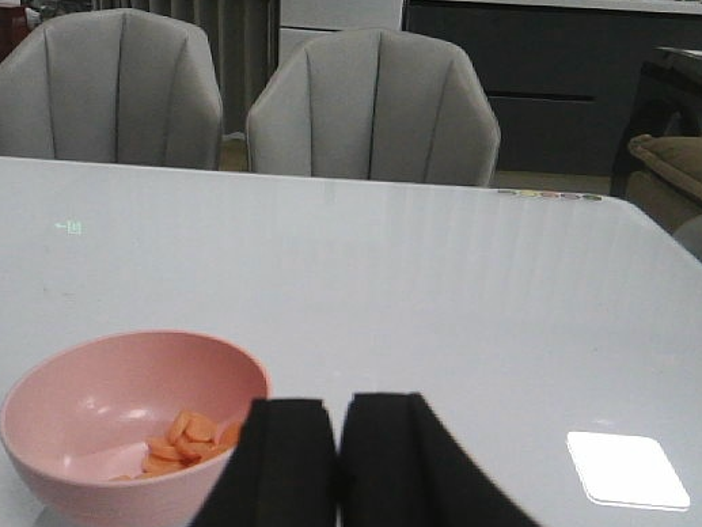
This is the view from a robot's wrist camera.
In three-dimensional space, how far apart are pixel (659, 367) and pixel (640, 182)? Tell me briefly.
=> Best guess: 4.0 feet.
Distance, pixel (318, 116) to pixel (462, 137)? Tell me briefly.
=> Around 0.9 feet.
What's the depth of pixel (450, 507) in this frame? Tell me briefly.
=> About 0.3 feet.
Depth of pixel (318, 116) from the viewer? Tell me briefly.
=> About 4.3 feet.
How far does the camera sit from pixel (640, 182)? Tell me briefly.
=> About 5.4 feet from the camera.
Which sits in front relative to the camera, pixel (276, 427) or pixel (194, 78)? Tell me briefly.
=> That would be pixel (276, 427).
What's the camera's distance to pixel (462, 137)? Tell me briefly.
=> About 4.1 feet.
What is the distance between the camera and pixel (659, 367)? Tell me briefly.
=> It's 1.7 feet away.
